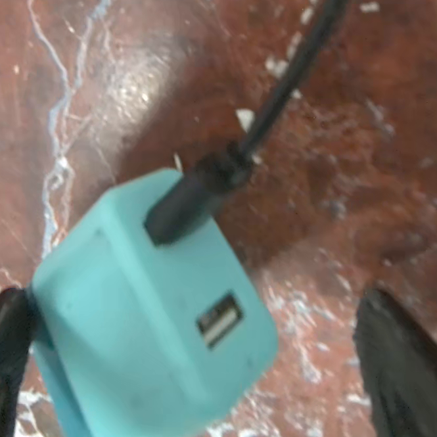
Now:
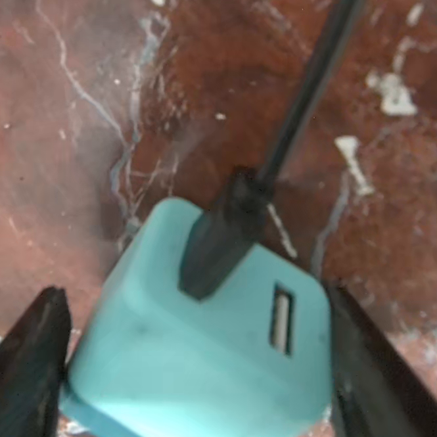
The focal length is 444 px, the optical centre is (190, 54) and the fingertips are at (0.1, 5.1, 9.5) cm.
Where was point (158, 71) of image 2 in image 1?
[106, 27]
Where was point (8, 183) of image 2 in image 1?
out of view
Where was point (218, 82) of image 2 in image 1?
[152, 44]
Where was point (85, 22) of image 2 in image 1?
out of view
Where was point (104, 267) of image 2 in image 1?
[28, 204]
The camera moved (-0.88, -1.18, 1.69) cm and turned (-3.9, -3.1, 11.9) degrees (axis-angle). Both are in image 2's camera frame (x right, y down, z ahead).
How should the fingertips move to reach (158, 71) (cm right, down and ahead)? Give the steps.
Match in image 1: (106, 27)
Lens distortion: small
Corrected for the turn = (106, 27) rotated by (3.9, 3.1, -11.9) degrees = (123, 12)
Parallax in y = 12 − 71 = -59 px
Pixels from centre = 12 − 54 = -42 px
Depth = (focal length × move down − pixels from centre × move ahead) ÷ parallax = (444 × (-1.18) − (-42) × 1.69) ÷ (-59) = (-523.92 − (-70.98)) ÷ (-59) = -452.94 ÷ (-59) = 7.7 cm
Right of the camera = (x − centre x) × depth ÷ focal length = (158 − 190) × 7.7 ÷ 444 = -0.6 cm
Down from the camera = (y − centre y) × depth ÷ focal length = (71 − 54) × 7.7 ÷ 444 = 0.3 cm
Offset = (right, down, depth) − fingertips = (-0.6, 0.3, 7.7) − (0.1, 5.1, 9.5) = (-0.7, -4.8, -1.8) cm
Is that point where the fingertips would close? no
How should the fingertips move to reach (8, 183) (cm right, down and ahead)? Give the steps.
Match in image 1: out of view, so can't triangulate
Depth by eye ≈ 10.7 cm
Right of the camera ≈ -4.4 cm
Down from the camera ≈ 2.9 cm
Offset = (right, down, depth) − fingertips = (-4.4, 2.9, 10.7) − (0.1, 5.1, 9.5) = (-4.5, -2.2, 1.2) cm
Is that point where the fingertips would close? no
